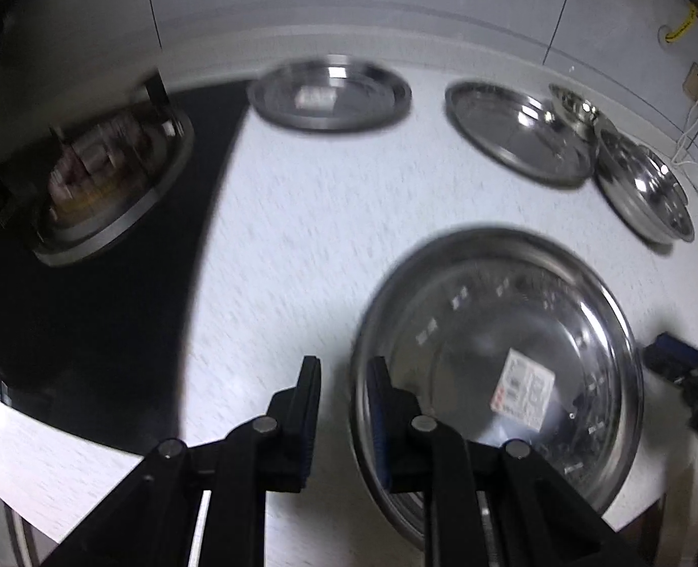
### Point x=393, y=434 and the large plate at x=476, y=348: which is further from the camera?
The large plate at x=476, y=348.

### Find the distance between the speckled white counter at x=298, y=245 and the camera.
~0.197 m.

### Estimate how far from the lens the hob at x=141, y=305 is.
~0.165 m.

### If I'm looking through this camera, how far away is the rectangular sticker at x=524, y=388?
~0.139 m.

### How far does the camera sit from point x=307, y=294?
~0.180 m.

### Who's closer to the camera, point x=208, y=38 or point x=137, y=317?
Point x=137, y=317.

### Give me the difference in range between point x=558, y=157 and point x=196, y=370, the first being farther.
~0.120 m.

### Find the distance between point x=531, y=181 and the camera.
~0.249 m.

